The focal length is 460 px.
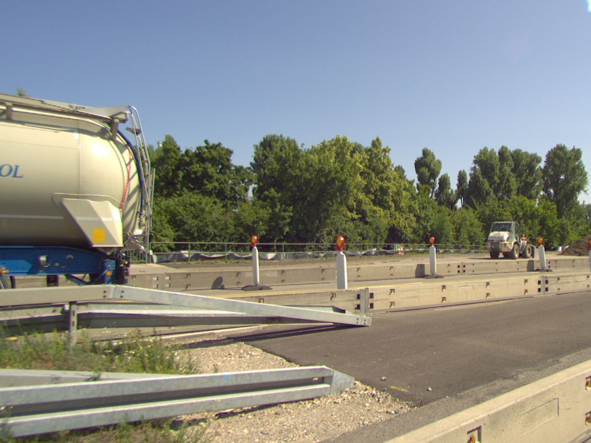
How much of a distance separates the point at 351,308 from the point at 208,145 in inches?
1083

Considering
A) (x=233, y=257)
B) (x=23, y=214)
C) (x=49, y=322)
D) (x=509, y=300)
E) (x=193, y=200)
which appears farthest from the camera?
(x=193, y=200)

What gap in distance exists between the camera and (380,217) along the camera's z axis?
3859cm

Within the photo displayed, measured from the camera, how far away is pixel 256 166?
74.2 metres

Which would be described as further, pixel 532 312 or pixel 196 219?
pixel 196 219

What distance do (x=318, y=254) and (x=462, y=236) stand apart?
24.4 m

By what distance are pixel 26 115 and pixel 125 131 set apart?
62.8 inches

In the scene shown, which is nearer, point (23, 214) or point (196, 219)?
point (23, 214)

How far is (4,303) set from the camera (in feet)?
16.4

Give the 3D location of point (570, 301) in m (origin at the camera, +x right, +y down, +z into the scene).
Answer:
(6.57, 1.85, 10.34)

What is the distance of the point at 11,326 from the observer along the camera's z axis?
17.8ft

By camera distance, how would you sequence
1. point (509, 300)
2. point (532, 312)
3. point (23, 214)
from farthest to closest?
1. point (509, 300)
2. point (532, 312)
3. point (23, 214)

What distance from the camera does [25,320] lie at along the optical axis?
5408 millimetres

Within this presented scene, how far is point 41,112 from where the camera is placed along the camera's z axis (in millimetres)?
8896

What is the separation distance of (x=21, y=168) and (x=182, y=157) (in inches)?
1083

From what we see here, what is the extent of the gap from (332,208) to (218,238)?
9862mm

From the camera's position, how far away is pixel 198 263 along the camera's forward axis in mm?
24100

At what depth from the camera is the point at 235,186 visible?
112 ft

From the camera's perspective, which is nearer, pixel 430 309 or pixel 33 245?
pixel 33 245

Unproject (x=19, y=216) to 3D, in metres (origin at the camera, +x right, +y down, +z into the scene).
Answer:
(-4.59, -0.07, 8.34)

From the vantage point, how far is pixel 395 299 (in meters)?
9.54

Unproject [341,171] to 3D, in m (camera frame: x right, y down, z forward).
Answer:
(3.08, -3.16, 30.22)

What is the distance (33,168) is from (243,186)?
26.0m
